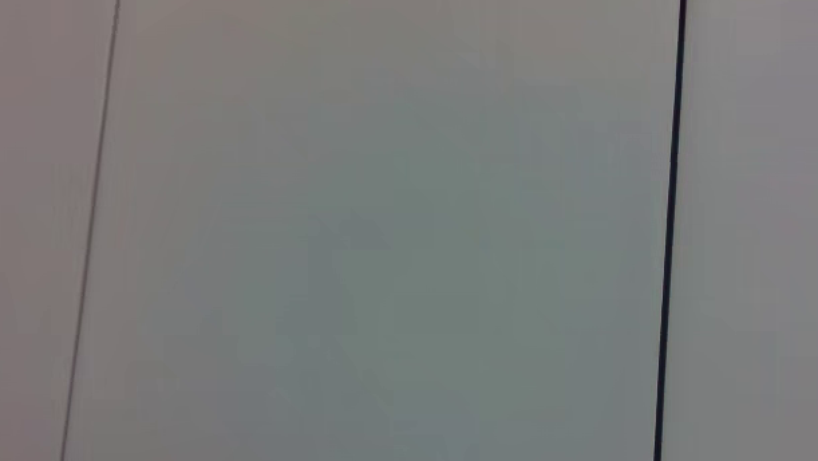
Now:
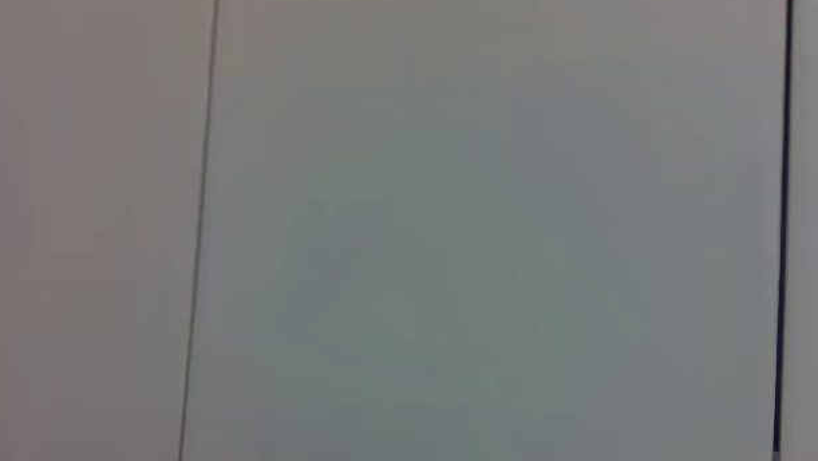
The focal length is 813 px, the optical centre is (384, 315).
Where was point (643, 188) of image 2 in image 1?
[536, 216]
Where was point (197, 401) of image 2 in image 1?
[80, 420]
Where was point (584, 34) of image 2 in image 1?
[483, 60]
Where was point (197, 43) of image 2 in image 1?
[93, 48]
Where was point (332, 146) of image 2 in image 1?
[231, 160]
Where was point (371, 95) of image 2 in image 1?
[272, 111]
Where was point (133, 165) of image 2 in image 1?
[20, 171]
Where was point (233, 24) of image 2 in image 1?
[132, 31]
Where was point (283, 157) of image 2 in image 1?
[179, 169]
